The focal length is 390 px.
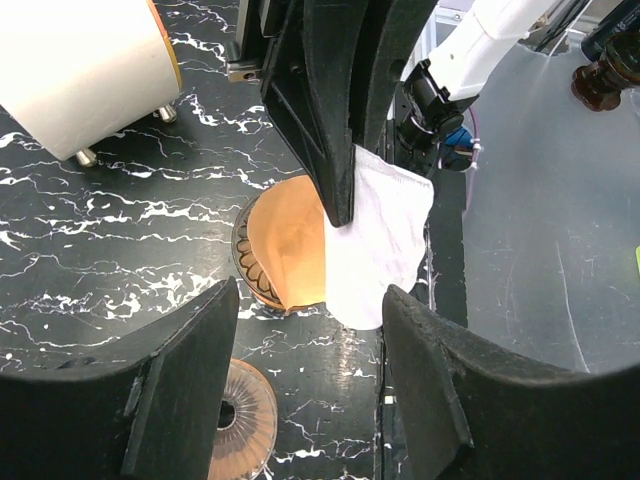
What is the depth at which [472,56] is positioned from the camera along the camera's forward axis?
1.397 ft

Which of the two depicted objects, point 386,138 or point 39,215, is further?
point 386,138

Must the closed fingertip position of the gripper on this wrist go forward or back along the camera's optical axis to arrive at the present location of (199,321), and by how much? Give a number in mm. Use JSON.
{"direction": "back", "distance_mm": 46}

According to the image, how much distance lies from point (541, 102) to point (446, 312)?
1.413ft

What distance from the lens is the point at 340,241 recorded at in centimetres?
21.8

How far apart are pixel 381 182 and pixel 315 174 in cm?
4.6

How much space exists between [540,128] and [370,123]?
63.0cm

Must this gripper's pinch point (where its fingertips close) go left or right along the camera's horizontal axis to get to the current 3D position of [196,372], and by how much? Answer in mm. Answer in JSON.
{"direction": "left", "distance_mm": 28}

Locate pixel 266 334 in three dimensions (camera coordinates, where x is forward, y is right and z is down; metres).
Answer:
(0.504, -0.059, 0.118)

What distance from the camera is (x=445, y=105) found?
486 mm

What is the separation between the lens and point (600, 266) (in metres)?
0.607

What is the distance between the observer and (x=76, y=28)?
1.168ft

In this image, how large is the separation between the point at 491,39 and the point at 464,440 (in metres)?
0.443

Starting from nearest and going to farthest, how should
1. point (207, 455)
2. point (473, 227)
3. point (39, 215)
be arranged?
point (207, 455)
point (39, 215)
point (473, 227)

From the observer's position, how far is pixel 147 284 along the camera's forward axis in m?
0.502

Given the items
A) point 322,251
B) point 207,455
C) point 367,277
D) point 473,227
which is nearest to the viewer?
point 207,455

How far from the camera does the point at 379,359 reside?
1.692ft

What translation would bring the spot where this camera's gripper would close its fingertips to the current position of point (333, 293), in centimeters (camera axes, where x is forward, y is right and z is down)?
(9.0, 1.4, 1.2)

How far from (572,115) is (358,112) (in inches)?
27.35

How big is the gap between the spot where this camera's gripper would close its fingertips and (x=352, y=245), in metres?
0.066

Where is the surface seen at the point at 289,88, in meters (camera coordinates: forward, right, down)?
(0.185, -0.011, -0.073)

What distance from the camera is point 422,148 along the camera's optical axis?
0.602 metres

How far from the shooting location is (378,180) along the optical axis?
175 mm

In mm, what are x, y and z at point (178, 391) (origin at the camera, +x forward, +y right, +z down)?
(87, -30, 33)

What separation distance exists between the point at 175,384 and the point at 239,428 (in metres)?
0.291

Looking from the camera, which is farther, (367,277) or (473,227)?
(473,227)

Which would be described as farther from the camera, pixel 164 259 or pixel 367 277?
pixel 164 259
